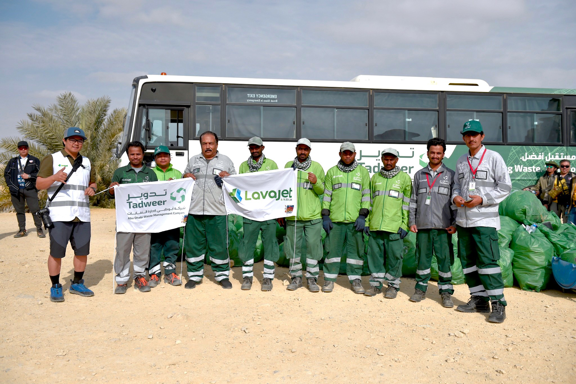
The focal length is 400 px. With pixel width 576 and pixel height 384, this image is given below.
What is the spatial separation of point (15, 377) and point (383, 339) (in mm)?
3328

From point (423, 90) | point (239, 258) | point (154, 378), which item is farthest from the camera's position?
point (423, 90)

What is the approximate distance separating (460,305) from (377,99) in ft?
21.0

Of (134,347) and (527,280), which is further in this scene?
(527,280)

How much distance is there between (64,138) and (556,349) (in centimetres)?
614

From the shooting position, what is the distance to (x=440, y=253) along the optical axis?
17.6 feet

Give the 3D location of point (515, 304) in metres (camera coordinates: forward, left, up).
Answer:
(5.44, -3.07, -1.52)

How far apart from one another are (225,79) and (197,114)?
1145 mm

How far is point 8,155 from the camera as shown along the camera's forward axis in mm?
16141

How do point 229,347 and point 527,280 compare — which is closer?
point 229,347

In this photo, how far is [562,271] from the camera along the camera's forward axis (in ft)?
19.1

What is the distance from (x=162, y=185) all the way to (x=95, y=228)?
7.05 meters

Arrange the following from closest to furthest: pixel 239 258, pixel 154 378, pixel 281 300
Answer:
pixel 154 378 < pixel 281 300 < pixel 239 258

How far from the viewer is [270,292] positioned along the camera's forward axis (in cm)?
579

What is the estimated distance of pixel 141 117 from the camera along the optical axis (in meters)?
9.34

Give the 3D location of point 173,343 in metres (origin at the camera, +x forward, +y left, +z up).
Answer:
(4.01, 1.14, -1.51)

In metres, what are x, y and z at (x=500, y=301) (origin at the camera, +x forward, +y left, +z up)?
(4.84, -2.55, -1.31)

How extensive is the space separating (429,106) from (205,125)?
5759 millimetres

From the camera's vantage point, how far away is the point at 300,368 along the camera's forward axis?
3.52 m

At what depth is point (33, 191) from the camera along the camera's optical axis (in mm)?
9805

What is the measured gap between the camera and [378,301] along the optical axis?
5.49m

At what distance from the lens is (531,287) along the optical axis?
20.0ft
